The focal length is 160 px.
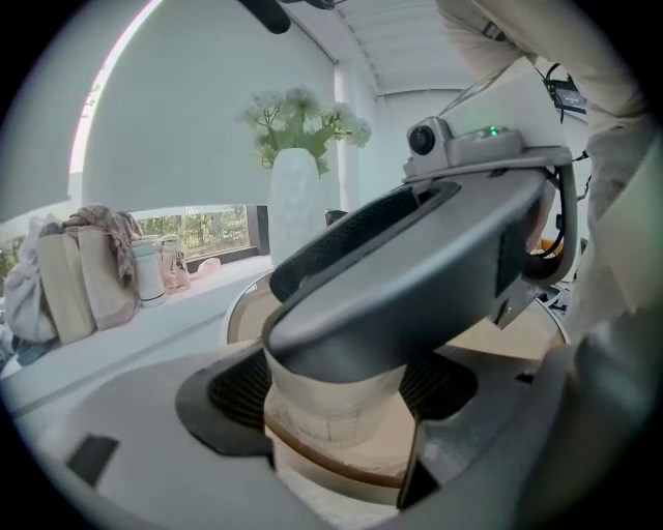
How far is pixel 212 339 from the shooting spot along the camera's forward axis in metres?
0.366

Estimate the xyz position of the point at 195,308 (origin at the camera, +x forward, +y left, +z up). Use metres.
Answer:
(0.366, 0.419, -0.136)

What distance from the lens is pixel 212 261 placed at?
0.594 m

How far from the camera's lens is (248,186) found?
0.694 m

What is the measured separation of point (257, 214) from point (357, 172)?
4.401 feet

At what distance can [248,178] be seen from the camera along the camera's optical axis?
68.6 centimetres

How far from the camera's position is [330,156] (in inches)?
52.12

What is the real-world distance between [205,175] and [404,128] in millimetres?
2502

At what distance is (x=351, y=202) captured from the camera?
1643 millimetres

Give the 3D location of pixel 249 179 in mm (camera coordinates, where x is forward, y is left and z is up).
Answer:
(690, 445, 435)

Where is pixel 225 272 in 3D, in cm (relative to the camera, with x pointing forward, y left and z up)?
(56.6, 45.3, -3.8)

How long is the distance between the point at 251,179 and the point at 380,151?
6.046 ft

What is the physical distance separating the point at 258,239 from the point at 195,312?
514 mm

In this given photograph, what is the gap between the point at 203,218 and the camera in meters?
0.608

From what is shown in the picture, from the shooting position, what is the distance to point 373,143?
5.912ft

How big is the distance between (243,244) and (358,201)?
4.344 feet

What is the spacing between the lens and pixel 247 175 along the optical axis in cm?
67.6
